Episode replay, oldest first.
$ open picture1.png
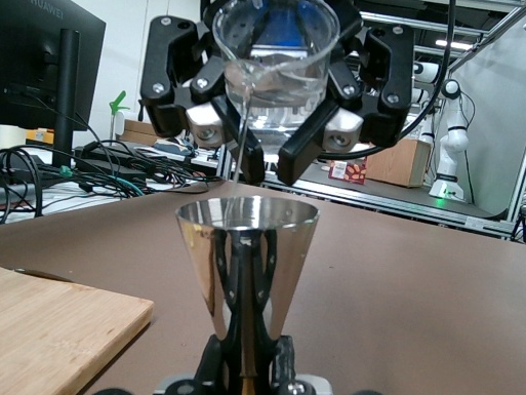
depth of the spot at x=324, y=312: 44 centimeters
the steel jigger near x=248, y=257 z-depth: 11 centimeters
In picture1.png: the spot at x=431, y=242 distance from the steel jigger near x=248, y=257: 97 centimeters
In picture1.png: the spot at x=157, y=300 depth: 40 centimeters
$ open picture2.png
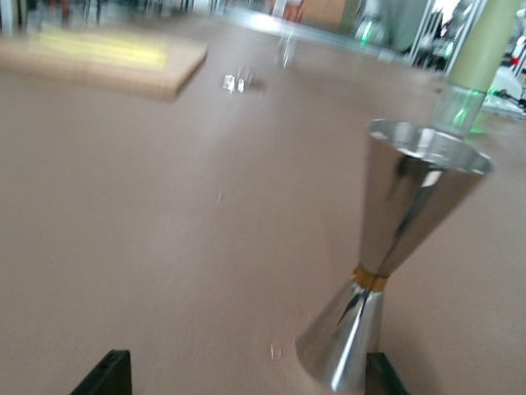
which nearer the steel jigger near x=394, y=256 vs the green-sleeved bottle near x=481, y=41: the steel jigger
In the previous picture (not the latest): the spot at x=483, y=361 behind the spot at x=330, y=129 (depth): 18 centimeters
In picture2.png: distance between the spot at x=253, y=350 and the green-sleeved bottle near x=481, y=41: 66 centimeters
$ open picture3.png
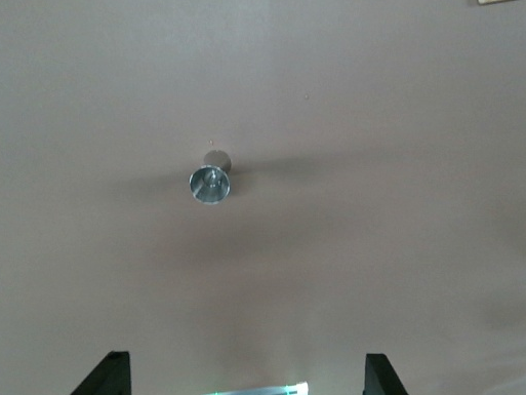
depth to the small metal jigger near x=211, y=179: 48 centimeters
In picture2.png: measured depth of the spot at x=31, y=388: 15 centimeters
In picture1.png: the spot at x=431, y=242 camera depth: 97 centimeters
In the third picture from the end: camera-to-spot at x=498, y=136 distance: 221 centimeters
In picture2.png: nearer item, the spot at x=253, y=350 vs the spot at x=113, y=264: the spot at x=253, y=350
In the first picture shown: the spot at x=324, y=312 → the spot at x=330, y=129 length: 29 centimeters
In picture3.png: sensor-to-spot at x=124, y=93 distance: 55 centimeters
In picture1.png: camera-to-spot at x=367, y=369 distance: 34 centimeters
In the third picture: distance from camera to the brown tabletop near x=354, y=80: 56 centimeters
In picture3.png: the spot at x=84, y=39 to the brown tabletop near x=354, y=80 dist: 37 centimeters
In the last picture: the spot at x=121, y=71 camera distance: 55 centimeters
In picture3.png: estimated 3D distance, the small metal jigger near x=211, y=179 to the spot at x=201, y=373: 40 centimeters
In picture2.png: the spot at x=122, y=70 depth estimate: 53 centimeters
